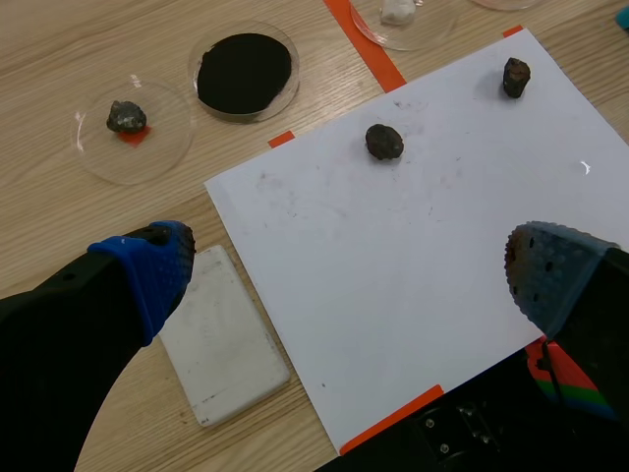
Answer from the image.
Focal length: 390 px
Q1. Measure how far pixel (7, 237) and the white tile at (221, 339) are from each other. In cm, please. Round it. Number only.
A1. 18

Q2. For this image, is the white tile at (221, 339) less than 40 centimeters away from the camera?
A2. Yes.

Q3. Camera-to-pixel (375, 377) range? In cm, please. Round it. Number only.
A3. 25

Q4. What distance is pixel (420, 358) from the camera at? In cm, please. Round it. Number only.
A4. 25

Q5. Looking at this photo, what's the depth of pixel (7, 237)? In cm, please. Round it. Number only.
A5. 28

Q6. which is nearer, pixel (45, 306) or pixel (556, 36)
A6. pixel (45, 306)

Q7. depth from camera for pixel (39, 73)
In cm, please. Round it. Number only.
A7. 32

